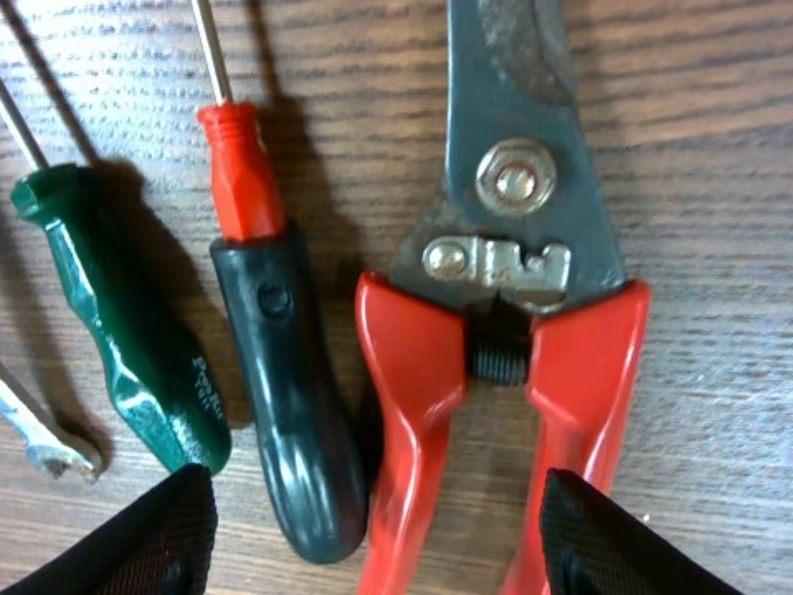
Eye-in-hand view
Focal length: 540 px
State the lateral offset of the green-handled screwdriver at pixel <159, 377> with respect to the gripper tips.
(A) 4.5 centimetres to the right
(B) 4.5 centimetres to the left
(B)
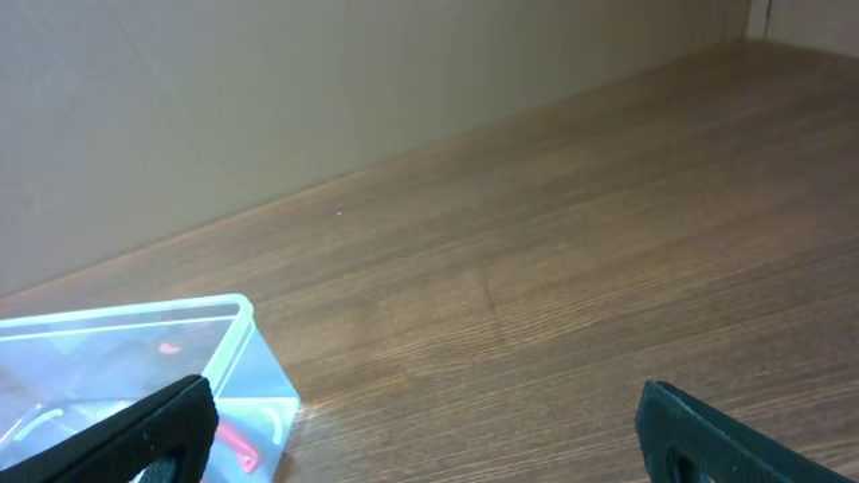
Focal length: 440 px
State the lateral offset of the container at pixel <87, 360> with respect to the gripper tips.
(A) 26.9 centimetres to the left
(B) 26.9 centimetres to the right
(A)
